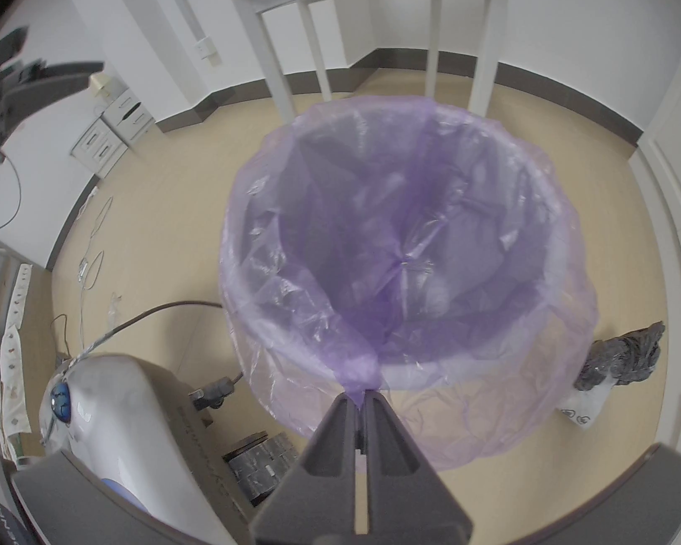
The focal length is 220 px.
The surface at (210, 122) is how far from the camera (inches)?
33.5 inches.
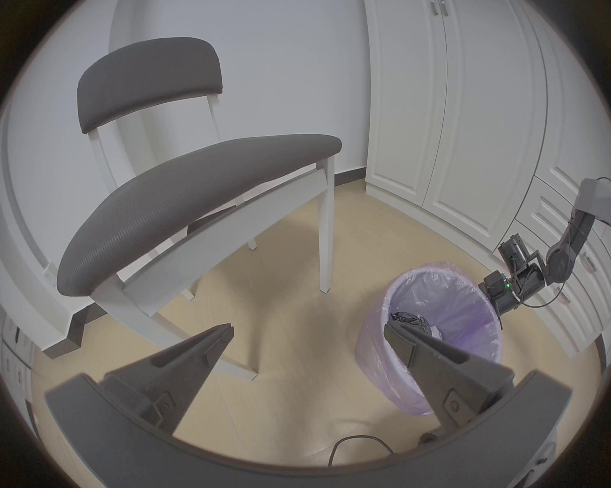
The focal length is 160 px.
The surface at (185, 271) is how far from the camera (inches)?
5.2 inches.
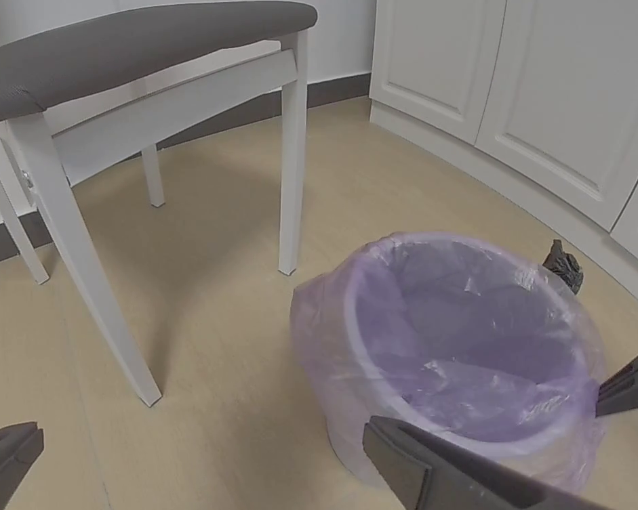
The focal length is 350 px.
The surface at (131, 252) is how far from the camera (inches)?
25.1 inches.
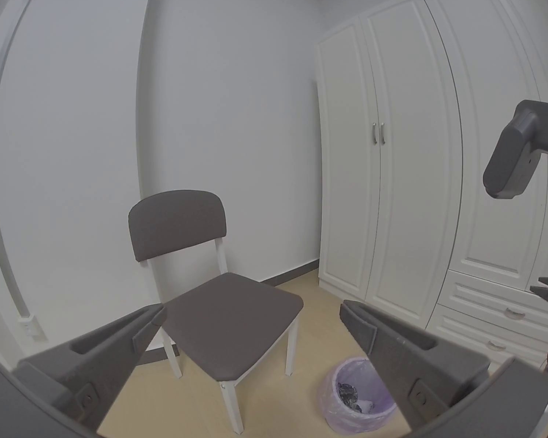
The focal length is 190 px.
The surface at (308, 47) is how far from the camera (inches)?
48.7 inches.
